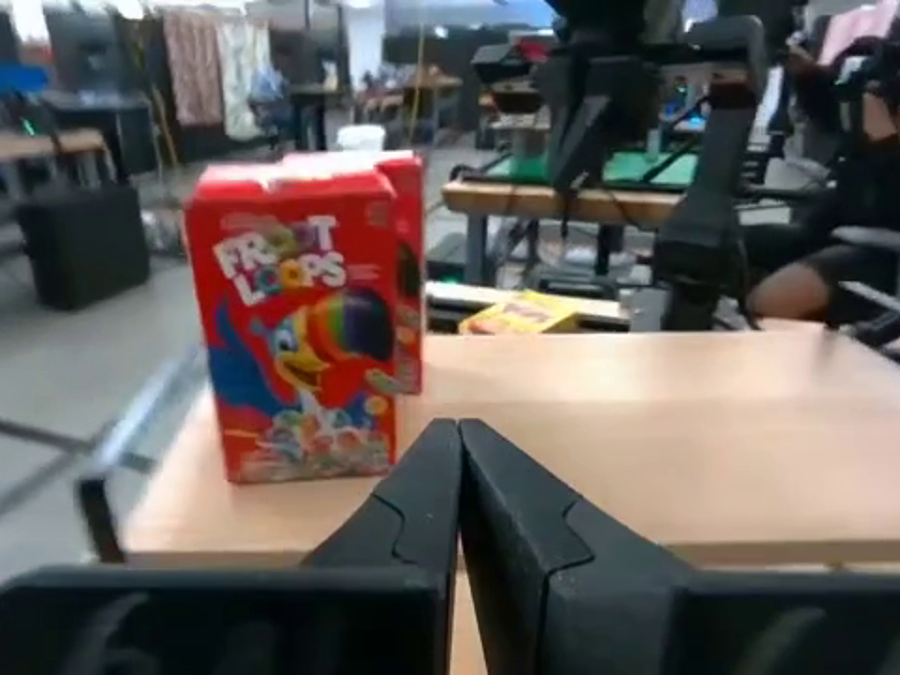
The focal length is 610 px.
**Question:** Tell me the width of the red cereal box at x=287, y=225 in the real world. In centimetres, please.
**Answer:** Approximately 6.9 centimetres

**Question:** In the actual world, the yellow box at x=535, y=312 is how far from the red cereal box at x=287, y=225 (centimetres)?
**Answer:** Approximately 57.2 centimetres

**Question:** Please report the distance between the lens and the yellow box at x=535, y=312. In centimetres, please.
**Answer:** Approximately 74.6 centimetres

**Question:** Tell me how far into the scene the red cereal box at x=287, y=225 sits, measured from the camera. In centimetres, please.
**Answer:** Approximately 21.0 centimetres

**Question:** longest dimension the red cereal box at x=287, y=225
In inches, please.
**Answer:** Approximately 4.8 inches

